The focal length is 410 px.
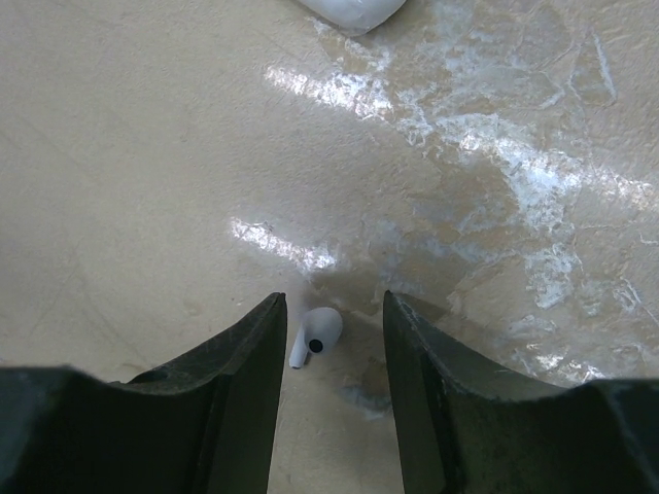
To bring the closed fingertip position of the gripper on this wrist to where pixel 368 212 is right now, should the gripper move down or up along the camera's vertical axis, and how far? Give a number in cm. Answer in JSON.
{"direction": "up", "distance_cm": 3.3}

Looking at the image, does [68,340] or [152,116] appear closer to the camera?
[152,116]

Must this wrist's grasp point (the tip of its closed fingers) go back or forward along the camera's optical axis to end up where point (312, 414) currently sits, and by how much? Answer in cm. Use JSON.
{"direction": "forward", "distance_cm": 1.9}

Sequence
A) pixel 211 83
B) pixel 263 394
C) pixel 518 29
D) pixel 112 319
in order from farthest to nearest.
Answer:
pixel 112 319 > pixel 211 83 > pixel 518 29 > pixel 263 394

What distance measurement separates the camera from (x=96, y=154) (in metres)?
0.183

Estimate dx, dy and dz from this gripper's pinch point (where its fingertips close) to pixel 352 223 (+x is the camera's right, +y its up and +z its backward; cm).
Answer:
(0.7, 2.9, -0.2)

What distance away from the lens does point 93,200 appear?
0.614 feet

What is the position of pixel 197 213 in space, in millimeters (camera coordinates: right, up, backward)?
(-60, 17, -171)

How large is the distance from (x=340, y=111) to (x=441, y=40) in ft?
0.134

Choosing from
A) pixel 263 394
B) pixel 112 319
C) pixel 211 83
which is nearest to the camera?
pixel 263 394

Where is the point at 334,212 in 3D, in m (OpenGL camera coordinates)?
(-0.001, 0.015, -0.153)

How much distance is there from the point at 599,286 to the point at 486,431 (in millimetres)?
103

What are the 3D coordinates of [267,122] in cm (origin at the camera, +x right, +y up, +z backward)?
(-2.7, 5.0, -15.6)

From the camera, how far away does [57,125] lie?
0.187 meters

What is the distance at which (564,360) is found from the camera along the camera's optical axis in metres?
0.137

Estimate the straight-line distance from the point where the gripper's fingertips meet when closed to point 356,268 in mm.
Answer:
16

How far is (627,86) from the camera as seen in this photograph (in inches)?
4.74

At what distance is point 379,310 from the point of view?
0.154 meters

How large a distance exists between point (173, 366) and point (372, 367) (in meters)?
0.093

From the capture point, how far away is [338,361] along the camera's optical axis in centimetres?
16.2

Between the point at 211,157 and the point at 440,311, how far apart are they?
10.9 centimetres

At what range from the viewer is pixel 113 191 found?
0.600 feet

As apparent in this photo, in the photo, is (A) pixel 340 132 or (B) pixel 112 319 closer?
(A) pixel 340 132

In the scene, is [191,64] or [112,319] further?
[112,319]

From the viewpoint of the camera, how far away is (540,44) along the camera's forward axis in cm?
12.5

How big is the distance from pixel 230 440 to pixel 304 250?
9.4 cm

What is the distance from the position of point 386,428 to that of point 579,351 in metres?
0.076
